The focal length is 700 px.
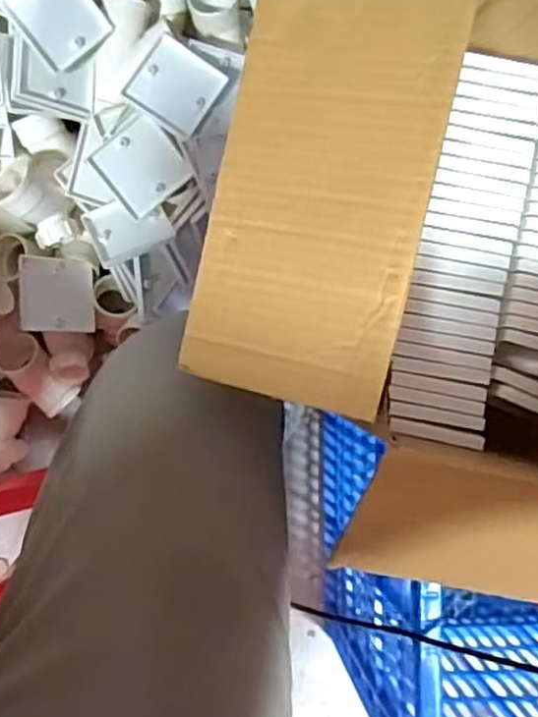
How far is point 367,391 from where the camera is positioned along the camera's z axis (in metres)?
0.353

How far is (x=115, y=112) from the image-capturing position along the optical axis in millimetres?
758

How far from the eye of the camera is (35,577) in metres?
0.388

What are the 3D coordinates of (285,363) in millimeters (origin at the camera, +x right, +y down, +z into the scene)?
(8, 3, 365)

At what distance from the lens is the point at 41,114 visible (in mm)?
759

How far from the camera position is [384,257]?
35.2 cm

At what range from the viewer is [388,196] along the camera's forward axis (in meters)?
0.353

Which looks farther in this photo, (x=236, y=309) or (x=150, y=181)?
(x=150, y=181)

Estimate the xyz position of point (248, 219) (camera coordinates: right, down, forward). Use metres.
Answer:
(-0.011, -0.074, 0.378)

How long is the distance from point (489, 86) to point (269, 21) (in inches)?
6.27

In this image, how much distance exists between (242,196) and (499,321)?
189 millimetres

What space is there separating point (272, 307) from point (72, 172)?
0.480m

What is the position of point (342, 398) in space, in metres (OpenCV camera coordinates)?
(0.037, 0.020, 0.355)

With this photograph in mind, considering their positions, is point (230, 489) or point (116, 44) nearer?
point (230, 489)

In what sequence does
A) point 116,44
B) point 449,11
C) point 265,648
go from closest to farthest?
point 449,11 < point 265,648 < point 116,44

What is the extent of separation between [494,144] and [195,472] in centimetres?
27.5

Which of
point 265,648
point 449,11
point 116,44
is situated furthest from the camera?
point 116,44

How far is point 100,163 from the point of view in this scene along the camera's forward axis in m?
0.728

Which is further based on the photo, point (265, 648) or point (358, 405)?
point (265, 648)

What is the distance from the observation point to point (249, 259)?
0.375 m

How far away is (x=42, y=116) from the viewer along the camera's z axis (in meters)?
0.761

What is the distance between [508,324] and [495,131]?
0.398 feet

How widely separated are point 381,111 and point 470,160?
0.387 ft
